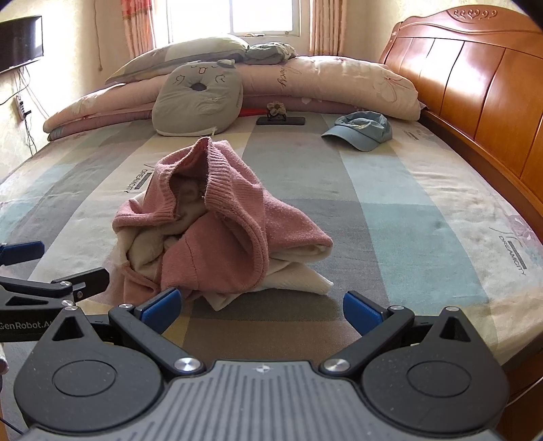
- how far away is the surface at (54, 159) from the camera in this shot
- ~72.7 cm.
- how far away is the surface at (112, 150) from the camera in this shot
- ~69.3 cm.
- how far away is the surface at (172, 249) from the camera in this shot
- ~23.6 cm.
